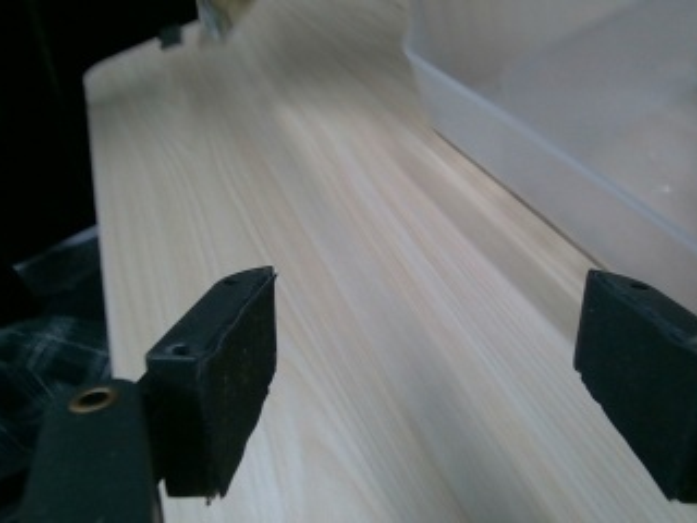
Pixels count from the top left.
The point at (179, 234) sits 27 cm from the camera.
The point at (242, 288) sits 9 cm from the camera.
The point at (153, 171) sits 32 cm from the camera.
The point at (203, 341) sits 7 cm from the camera.
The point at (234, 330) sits 7 cm from the camera.
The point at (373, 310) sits 20 cm from the camera.
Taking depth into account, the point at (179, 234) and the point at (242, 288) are 20 cm apart.
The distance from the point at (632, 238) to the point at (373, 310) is 10 cm.
